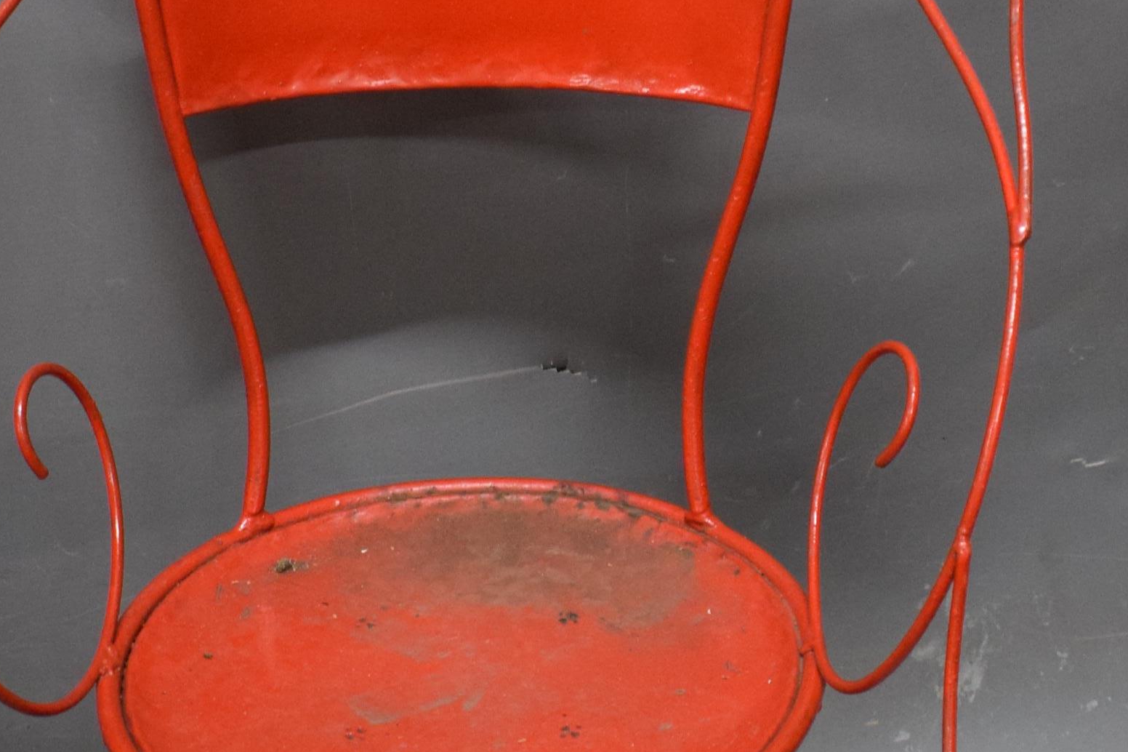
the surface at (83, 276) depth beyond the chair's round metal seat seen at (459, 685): 1.0 feet
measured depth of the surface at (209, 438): 6.3 feet
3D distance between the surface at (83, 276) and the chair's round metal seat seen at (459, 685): 1.5 feet
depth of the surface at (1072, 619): 6.9 feet
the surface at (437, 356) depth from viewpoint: 6.3 feet
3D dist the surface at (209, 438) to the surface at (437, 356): 0.5 feet
